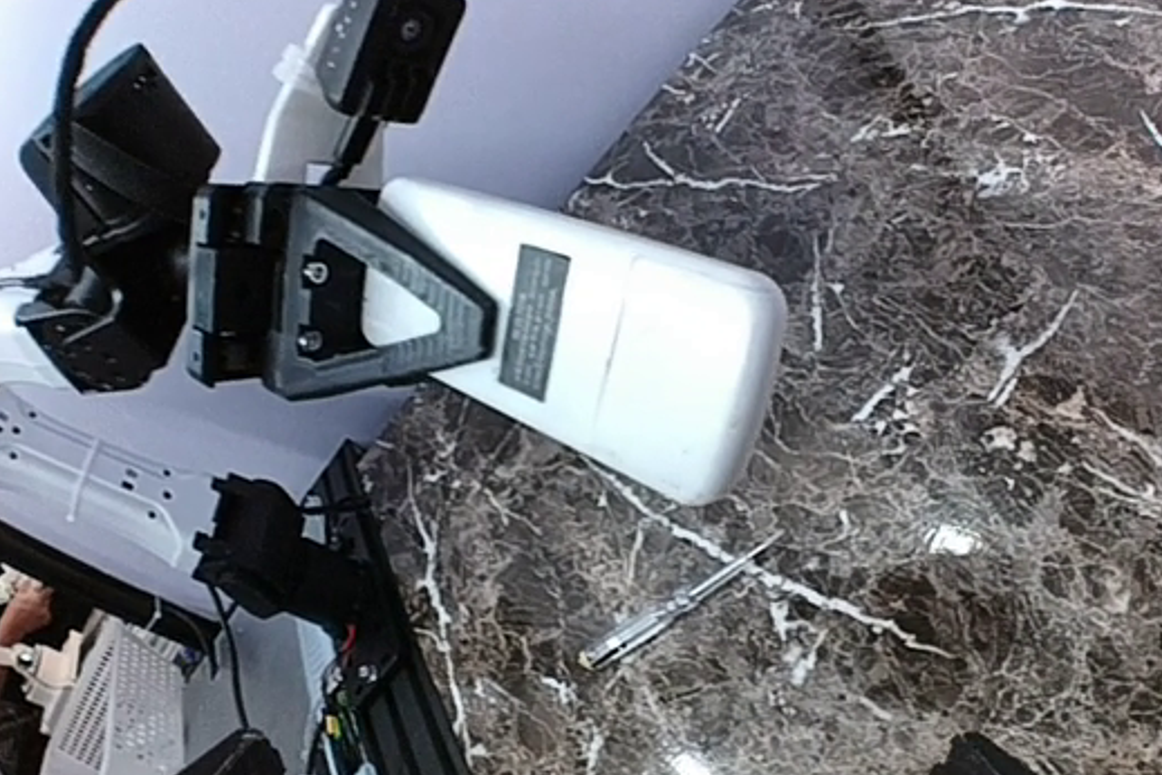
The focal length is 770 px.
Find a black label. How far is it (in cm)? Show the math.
Pixel: (542, 274)
Endpoints: (522, 392), (546, 251)
Size in pixels = √((546 - 522)² + (392 - 251)²) = 143 px
Physical size ≈ 3.6 cm
Depth = focal length × physical size / size in pixels = 770 × 3.6 / 143 = 19.4 cm
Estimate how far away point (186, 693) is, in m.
0.75
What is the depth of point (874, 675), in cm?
29.7
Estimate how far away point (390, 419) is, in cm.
76.8
